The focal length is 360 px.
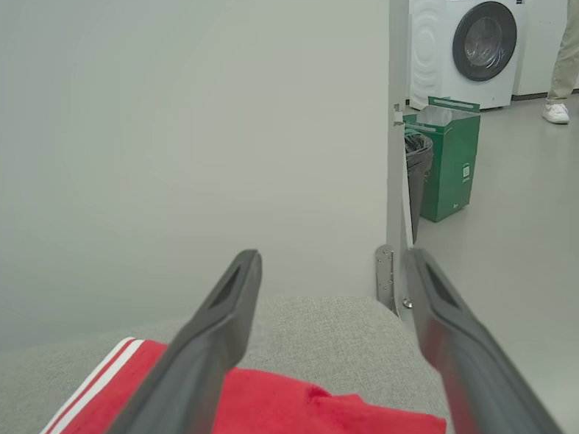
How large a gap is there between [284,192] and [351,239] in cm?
15.7

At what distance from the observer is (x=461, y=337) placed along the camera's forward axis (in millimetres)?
73

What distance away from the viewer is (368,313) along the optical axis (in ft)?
1.125

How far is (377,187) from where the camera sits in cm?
60.9

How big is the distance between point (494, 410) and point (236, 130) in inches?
20.35

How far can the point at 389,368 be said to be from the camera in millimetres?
280

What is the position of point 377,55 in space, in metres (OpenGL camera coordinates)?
(0.124, 0.226, -0.506)

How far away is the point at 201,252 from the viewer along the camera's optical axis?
0.626 m

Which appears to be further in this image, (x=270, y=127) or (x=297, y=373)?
(x=270, y=127)

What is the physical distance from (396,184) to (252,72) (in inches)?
11.53

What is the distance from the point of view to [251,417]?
0.198m

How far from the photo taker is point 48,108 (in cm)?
49.0

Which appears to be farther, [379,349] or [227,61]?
[227,61]

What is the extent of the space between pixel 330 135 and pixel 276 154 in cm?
8.8

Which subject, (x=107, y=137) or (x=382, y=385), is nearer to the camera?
(x=382, y=385)

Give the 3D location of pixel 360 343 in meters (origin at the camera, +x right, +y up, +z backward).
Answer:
(0.062, -0.109, -0.306)

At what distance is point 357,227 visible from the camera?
2.110ft
